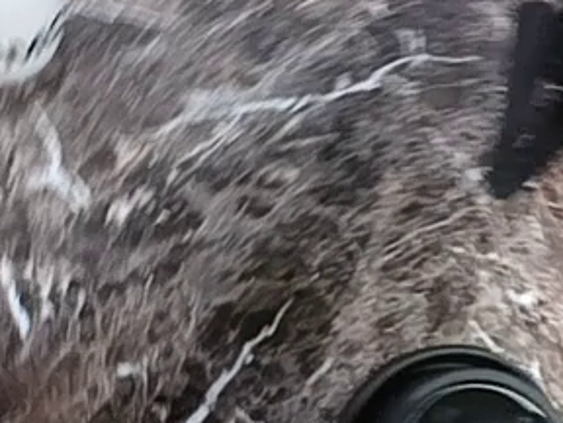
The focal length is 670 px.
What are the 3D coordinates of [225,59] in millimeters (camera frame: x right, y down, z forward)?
(-34, -91, 398)

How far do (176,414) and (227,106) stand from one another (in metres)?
0.175

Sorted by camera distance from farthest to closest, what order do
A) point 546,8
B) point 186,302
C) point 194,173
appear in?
point 194,173, point 186,302, point 546,8

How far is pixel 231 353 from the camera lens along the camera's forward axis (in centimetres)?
31.6

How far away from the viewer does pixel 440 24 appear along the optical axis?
0.444 meters

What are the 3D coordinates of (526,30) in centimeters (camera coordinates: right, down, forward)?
(9.5, -7.2, 24.6)

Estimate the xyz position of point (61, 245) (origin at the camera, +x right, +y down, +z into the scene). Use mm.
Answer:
(-111, 17, 327)

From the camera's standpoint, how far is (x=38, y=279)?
31.8cm

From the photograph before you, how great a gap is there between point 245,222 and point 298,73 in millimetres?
107

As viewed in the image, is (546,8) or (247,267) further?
(247,267)

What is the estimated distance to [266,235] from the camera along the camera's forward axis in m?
0.348

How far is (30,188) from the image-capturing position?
0.339 metres

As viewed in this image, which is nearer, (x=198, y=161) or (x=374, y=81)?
(x=198, y=161)

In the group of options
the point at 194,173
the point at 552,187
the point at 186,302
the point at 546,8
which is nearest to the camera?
the point at 546,8

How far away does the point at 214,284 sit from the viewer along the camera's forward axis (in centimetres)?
33.1

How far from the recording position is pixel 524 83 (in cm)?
24.5

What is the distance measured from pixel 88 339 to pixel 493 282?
0.216m

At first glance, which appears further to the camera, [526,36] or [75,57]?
[75,57]

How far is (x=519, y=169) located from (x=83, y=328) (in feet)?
0.691

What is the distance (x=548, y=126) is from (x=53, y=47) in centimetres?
27.8

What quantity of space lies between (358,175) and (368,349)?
10.0 cm

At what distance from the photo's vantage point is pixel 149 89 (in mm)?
379

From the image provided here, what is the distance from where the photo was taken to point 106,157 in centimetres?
35.5
